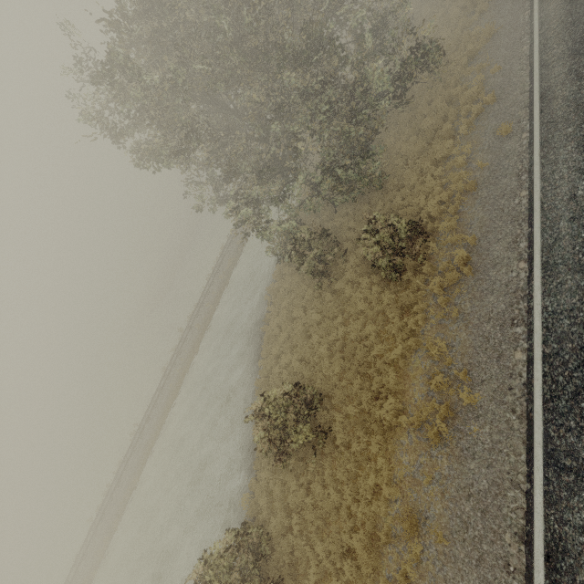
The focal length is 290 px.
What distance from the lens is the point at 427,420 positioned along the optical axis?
30.1 ft

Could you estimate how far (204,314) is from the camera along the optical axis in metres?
32.0

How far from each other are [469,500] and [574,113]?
12.8 meters

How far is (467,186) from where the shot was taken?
11844mm

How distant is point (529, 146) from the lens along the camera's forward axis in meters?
10.9

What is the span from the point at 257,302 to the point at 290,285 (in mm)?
4729

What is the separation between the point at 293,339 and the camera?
16875mm

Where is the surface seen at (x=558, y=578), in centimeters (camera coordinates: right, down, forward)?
(528, 568, 578)

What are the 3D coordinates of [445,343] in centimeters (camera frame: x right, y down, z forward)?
(524, 176, 995)

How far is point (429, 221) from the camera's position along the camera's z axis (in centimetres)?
1266

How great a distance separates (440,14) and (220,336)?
101 ft

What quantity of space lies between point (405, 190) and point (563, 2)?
972 cm

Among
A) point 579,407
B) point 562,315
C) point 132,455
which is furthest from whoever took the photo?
point 132,455

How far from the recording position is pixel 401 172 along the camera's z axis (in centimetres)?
1625

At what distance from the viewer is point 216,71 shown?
13.2 metres

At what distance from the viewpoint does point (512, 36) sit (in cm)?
1461

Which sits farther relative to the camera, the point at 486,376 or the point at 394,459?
the point at 394,459

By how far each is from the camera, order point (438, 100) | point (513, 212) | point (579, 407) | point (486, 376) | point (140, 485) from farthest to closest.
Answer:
point (140, 485) → point (438, 100) → point (513, 212) → point (486, 376) → point (579, 407)

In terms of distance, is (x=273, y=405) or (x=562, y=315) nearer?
(x=562, y=315)

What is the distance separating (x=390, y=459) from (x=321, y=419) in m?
3.67

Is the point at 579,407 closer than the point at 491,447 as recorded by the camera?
Yes
